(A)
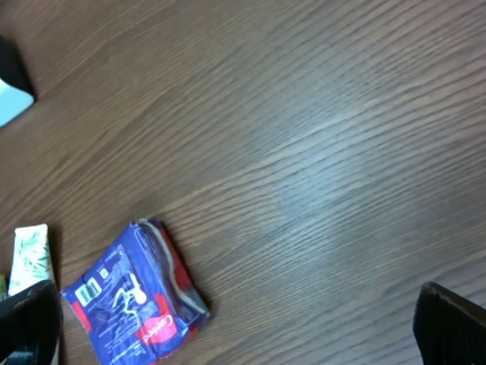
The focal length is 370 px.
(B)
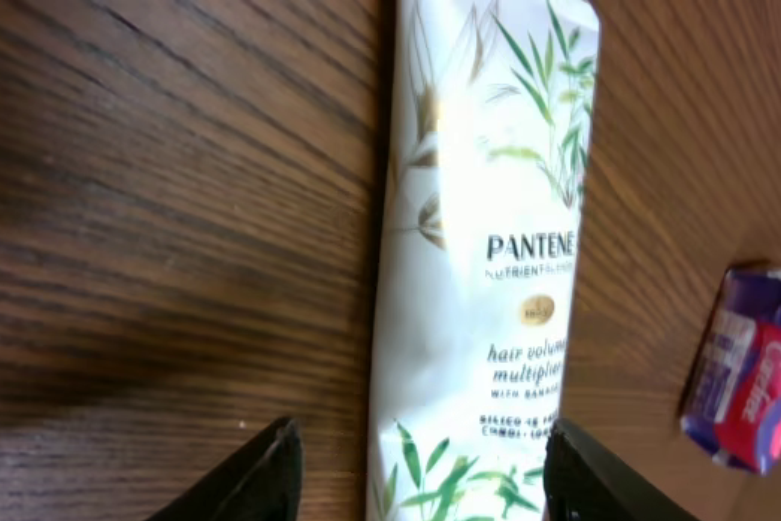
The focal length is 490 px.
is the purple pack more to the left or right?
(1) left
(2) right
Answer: 2
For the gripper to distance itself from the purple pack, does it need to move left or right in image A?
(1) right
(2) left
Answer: 1
